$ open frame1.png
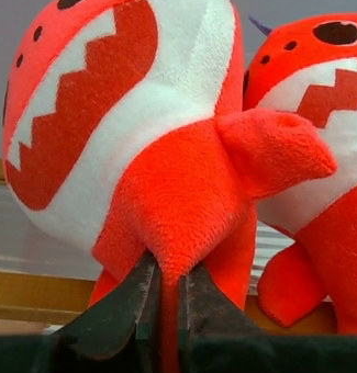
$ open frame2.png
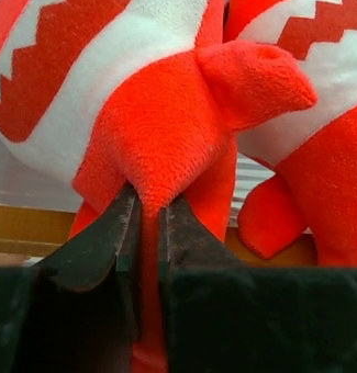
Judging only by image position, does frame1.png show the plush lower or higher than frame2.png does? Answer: lower
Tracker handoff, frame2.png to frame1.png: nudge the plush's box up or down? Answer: down
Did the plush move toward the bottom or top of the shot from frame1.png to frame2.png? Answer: top
